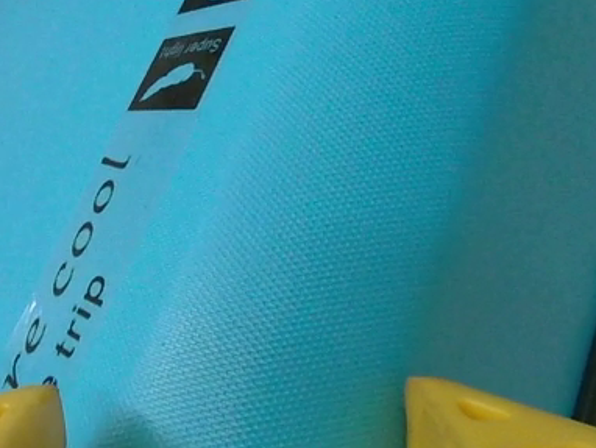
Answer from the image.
> How far does the surface at 74,22 lie from the point of view of this shot, in cm?
Approx. 19.7 centimeters.
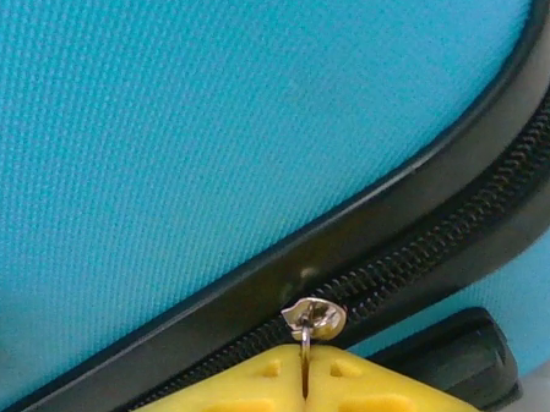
> How far does the surface at 511,10 lie from the point of view of this shot, in cm?
Approx. 7.3 centimeters.
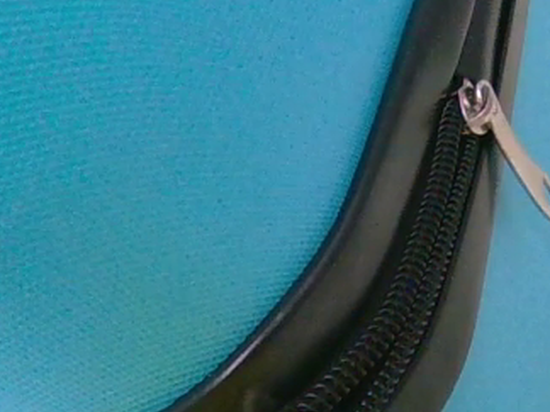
> How far does the surface at 63,377 lie from the point of view of this shot, in cm?
Approx. 8.1 centimeters.
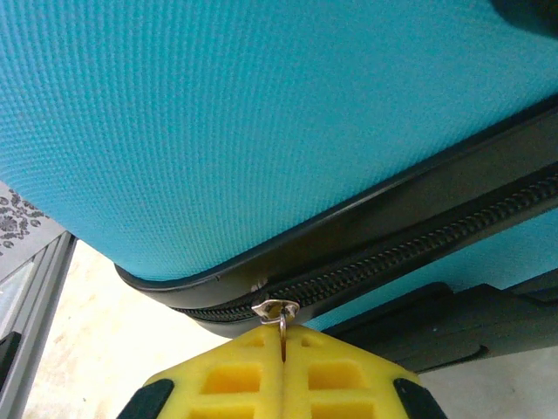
> How far does the surface at 166,164 lie from the point of view of this shot, in cm?
Approx. 6.7 centimeters.
